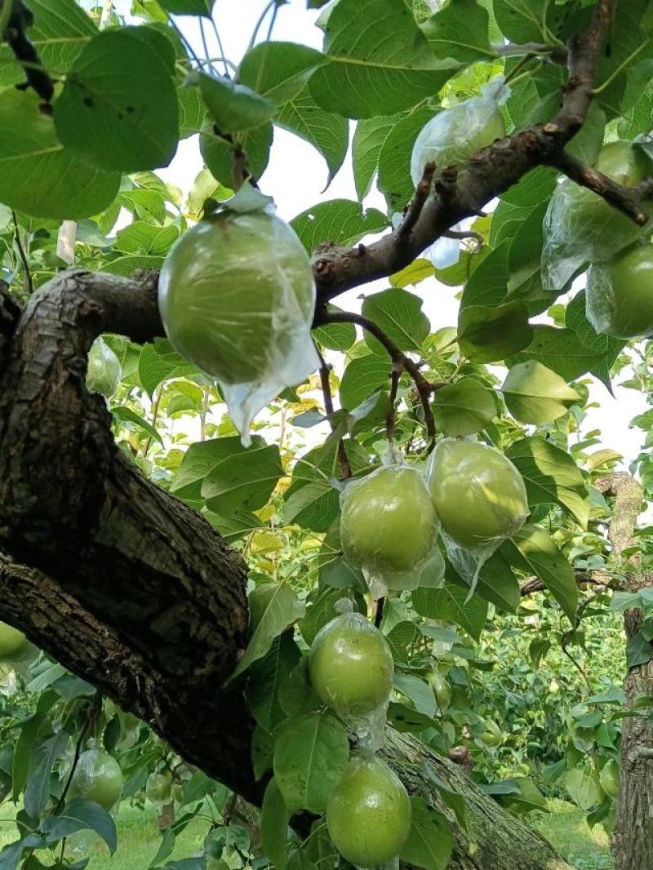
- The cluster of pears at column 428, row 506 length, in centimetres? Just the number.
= 14.2
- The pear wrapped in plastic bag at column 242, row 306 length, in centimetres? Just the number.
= 14.3
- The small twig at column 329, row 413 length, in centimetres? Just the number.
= 11.7
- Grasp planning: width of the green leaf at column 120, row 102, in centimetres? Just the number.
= 6.7
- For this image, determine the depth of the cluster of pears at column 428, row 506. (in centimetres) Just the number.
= 91.6
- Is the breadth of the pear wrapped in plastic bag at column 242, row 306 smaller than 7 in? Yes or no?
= Yes
